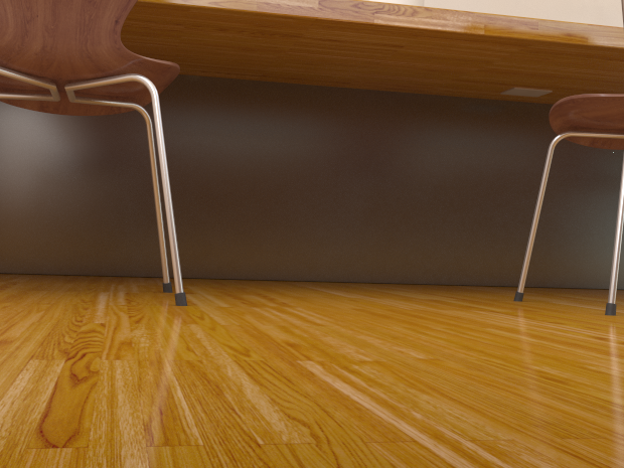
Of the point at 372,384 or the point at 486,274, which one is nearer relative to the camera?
the point at 372,384

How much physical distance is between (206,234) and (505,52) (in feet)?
3.13

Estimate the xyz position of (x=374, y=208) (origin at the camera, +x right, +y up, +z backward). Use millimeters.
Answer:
(181, 73, -2565)

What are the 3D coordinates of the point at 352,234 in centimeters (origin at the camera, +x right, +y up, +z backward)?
(12, 0, -255)

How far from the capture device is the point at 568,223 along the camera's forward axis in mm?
2692

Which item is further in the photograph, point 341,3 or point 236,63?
point 236,63

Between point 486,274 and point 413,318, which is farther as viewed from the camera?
point 486,274

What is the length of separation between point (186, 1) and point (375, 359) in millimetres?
1144

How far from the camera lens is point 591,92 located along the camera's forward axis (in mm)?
2461

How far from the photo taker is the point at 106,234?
7.90ft

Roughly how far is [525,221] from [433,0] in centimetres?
625

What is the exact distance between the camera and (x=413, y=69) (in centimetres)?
226

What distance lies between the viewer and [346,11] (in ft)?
5.91

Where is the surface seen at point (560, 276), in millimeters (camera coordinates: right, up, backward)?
(749, -127, -2686)

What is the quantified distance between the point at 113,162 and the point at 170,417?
78.3 inches

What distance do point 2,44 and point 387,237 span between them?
142cm

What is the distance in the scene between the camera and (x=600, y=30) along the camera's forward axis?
1.92 metres

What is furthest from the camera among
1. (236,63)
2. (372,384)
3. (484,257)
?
(484,257)

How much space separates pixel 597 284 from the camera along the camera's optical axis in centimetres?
271

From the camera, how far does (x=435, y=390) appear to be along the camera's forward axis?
625 mm

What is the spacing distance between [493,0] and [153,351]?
8406 mm

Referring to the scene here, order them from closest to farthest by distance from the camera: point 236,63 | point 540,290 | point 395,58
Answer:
point 395,58 < point 236,63 < point 540,290

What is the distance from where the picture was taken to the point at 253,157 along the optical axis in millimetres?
2491
